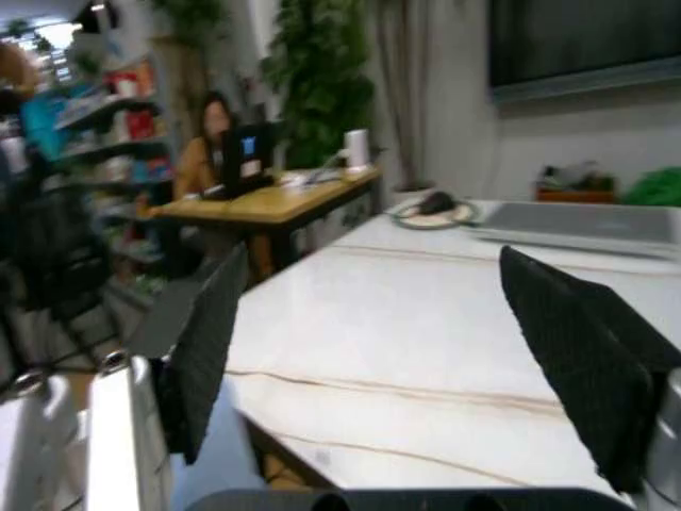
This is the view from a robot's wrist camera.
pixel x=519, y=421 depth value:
12.9in
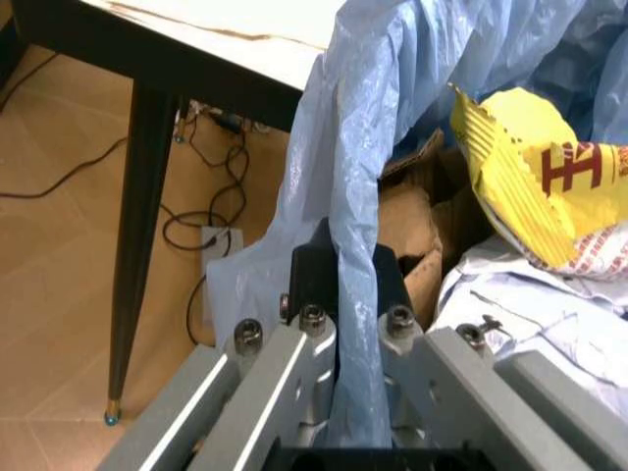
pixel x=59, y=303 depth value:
32.0in
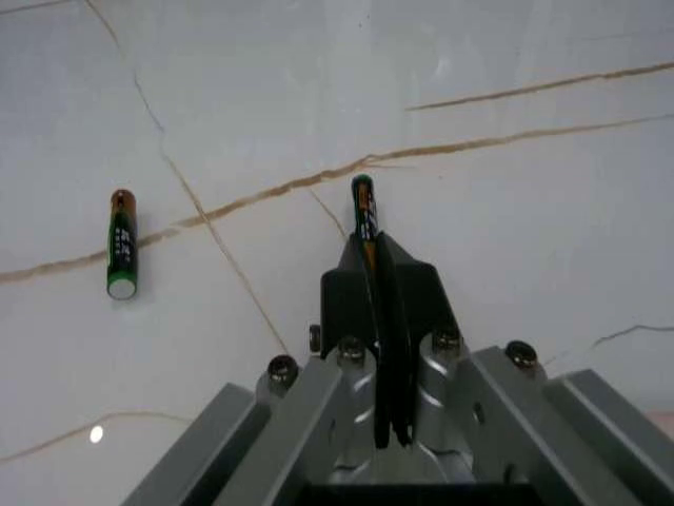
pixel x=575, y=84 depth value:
6.8in
